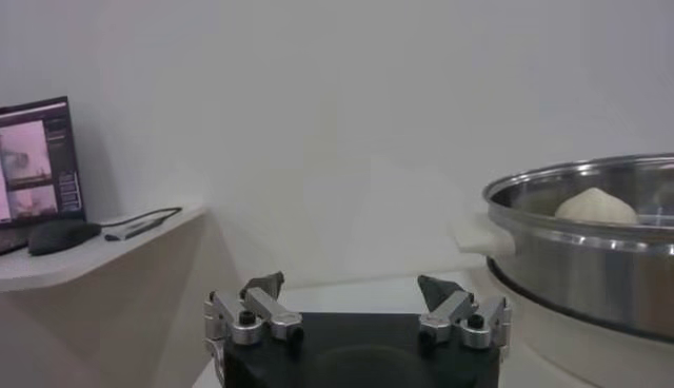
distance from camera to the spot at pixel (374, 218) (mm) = 695
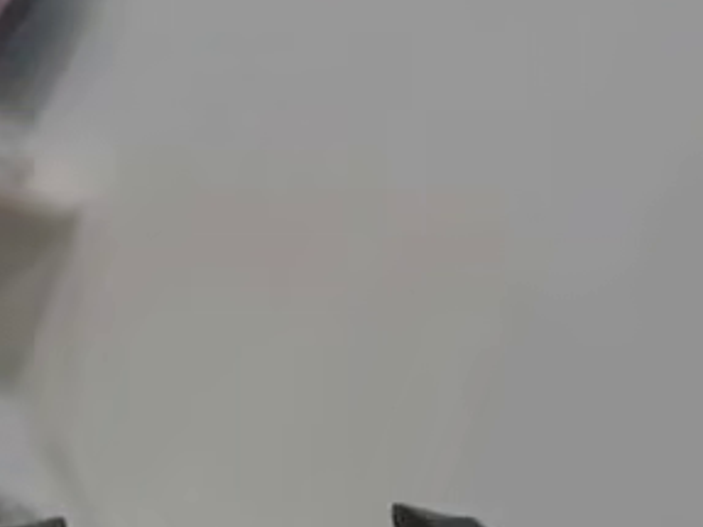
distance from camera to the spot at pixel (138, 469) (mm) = 719
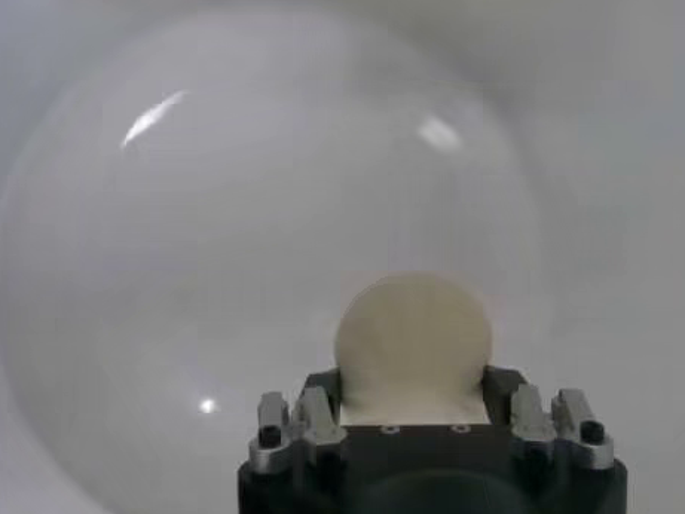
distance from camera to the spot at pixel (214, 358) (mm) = 297
